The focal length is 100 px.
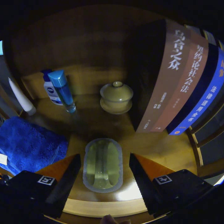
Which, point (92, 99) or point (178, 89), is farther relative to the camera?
point (92, 99)

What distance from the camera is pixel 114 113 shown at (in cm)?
25.9

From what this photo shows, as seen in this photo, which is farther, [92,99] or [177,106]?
[92,99]

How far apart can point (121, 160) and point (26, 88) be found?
15.65 inches

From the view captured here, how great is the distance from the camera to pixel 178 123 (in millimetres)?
190

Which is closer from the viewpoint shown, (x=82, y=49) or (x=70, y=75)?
(x=82, y=49)

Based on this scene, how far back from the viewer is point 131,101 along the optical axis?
0.887 ft

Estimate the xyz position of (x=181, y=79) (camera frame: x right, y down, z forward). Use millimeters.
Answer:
(97, -53, 112)

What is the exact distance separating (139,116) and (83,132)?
5.41 inches

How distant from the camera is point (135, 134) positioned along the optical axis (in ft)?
0.76

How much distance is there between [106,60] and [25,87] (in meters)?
0.30

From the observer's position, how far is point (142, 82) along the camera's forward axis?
0.19 meters

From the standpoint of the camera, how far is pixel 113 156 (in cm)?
15.8

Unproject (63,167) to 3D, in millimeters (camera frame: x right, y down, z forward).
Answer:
(-55, 73, 90)

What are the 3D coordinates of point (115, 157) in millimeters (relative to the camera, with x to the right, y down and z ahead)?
(7, 89, 159)

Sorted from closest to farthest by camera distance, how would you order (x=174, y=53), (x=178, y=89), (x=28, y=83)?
1. (x=174, y=53)
2. (x=178, y=89)
3. (x=28, y=83)

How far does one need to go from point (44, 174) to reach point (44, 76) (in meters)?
0.24

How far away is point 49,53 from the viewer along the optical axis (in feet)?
0.61

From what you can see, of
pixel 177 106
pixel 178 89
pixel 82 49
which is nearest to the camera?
pixel 178 89

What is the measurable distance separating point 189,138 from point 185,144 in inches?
0.91

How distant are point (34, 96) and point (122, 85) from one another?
0.33 m

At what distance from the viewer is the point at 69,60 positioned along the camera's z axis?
0.715 feet

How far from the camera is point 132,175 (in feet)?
0.54
